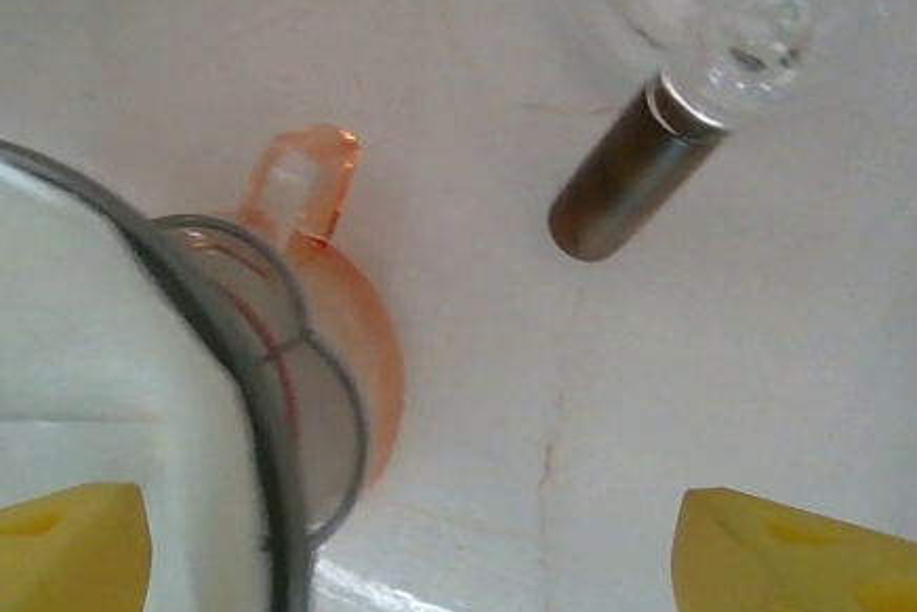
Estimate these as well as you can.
Is the brown handle at (x=659, y=141) on the gripper's line, within 2 centimetres?

no

Distance of the brown handle at (x=659, y=141) from the lens? Round it. Write numbers in words.

seventeen centimetres

